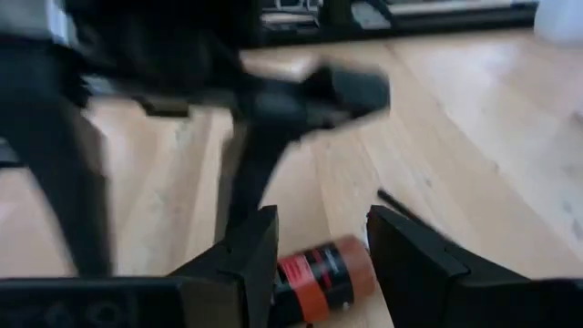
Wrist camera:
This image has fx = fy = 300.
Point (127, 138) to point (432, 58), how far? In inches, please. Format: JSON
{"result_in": 15.2}

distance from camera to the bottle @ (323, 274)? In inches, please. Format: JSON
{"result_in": 5.5}

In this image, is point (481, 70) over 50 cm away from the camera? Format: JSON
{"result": false}

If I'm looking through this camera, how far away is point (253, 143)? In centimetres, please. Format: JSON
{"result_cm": 10.8}

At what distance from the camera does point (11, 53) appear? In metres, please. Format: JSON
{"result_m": 0.082}

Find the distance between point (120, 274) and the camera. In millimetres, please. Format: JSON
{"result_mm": 181}

